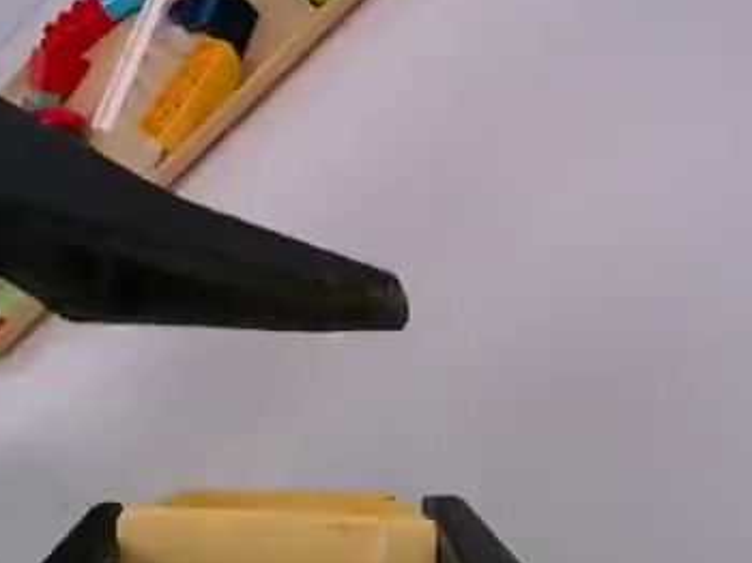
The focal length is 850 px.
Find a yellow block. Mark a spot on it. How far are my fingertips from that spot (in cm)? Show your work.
Where the fingertips would meet: pixel (283, 546), depth ≈ 9.5 cm
Yellow block: pixel (205, 78), depth ≈ 43.0 cm
Ahead = object depth − fingertip depth = 43.0 − 9.5 = 33.5 cm
Right of the fingertips ≈ -3.8 cm
Down from the fingertips ≈ -11.6 cm
Distance = √(ahead² + right² + down²) = √(33.5² + (-3.8)² + (-11.6)²) = 35.7 cm
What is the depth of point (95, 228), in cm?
11.7
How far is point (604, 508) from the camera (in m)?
0.225
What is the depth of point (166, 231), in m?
0.117
